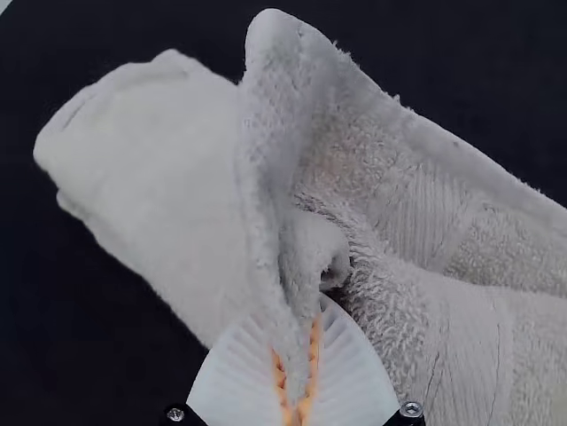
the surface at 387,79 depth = 22 centimetres
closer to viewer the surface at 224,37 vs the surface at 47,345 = the surface at 47,345
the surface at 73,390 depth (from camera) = 22 centimetres
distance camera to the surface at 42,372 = 23 centimetres
